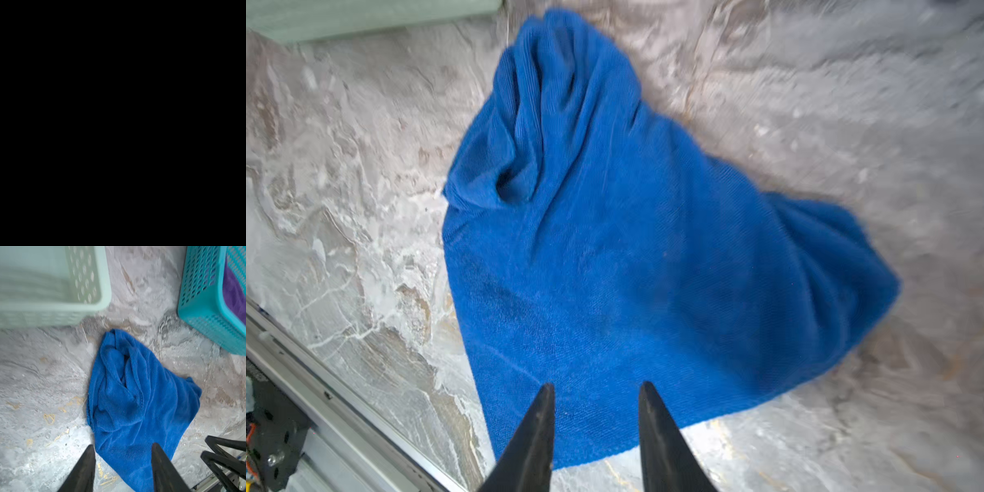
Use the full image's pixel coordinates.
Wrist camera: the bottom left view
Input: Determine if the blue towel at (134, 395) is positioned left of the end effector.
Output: no
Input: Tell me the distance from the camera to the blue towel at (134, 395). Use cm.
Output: 22.7
